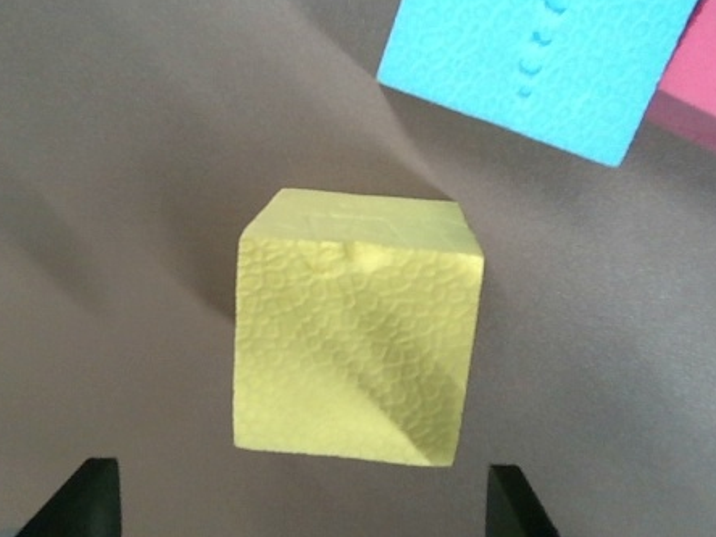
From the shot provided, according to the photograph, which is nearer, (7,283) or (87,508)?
(87,508)

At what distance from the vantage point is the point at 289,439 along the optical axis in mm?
164

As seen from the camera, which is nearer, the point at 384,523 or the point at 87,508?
the point at 87,508

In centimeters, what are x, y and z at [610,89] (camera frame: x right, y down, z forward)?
(5.5, -3.9, 13.7)

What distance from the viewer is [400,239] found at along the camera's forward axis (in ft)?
0.515

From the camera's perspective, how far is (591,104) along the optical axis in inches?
5.44

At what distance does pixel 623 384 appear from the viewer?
0.737 feet

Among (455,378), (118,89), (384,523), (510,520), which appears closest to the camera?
(510,520)

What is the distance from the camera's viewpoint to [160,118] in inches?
8.04

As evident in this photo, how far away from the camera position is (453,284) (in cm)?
15.1

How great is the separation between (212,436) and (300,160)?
111mm

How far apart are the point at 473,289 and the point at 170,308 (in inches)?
4.75

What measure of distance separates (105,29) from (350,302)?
0.124 metres

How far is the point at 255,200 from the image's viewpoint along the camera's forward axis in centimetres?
21.1

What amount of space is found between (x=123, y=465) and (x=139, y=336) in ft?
0.185

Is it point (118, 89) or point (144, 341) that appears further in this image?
point (144, 341)

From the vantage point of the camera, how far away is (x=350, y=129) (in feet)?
0.666

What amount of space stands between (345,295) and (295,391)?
0.029 meters

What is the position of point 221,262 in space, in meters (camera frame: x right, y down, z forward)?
(-0.048, -0.002, 0.218)

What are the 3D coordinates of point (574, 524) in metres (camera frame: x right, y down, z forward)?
(0.083, 0.099, 0.242)

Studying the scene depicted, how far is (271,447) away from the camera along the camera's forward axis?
0.544 ft

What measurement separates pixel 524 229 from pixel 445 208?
3.2 centimetres

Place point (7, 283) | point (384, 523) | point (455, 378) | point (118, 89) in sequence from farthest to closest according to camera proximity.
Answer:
point (384, 523), point (7, 283), point (118, 89), point (455, 378)
